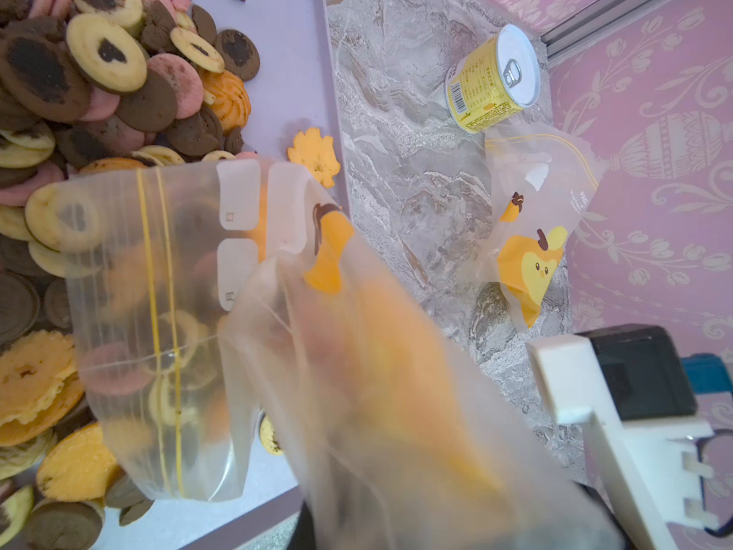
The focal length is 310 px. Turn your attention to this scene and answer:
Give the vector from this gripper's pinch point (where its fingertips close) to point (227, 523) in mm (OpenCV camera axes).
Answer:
(-80, 97, 93)

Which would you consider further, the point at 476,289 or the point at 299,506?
the point at 476,289

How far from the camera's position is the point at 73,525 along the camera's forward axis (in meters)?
0.132

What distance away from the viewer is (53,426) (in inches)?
4.99

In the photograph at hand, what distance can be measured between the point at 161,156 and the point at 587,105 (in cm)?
62.0

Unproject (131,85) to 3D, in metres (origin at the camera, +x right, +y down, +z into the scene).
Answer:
(-0.113, -0.085, 0.137)

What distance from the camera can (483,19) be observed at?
0.396 meters

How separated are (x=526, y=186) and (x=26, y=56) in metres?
0.368

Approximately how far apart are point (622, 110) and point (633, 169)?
8.5 centimetres

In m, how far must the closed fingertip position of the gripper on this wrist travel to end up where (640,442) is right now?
0.109

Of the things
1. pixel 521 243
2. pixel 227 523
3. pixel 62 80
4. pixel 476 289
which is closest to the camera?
pixel 62 80

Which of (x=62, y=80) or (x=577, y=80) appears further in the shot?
(x=577, y=80)

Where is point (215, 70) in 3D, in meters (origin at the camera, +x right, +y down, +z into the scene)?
(-0.090, -0.113, 0.174)

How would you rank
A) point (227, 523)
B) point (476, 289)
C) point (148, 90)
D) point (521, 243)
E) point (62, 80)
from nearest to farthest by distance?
point (62, 80)
point (148, 90)
point (227, 523)
point (521, 243)
point (476, 289)

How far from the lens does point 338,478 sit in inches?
2.83

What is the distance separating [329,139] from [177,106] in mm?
104

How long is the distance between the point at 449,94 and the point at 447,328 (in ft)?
0.768

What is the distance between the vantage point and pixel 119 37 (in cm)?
13.3

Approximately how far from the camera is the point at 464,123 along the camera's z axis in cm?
34.8

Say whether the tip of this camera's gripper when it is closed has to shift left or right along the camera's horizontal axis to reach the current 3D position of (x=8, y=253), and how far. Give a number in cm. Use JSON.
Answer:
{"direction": "left", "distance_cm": 15.4}

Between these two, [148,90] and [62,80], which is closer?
[62,80]

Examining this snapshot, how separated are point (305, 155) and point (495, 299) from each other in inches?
10.80

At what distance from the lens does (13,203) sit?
121mm

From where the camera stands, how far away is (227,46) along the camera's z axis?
0.643 ft

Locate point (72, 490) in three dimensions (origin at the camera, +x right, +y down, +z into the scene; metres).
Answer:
(-0.133, 0.091, 0.129)

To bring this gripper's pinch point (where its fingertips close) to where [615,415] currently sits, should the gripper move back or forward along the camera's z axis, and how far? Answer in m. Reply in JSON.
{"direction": "forward", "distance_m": 0.029}

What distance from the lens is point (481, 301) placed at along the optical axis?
36.4cm
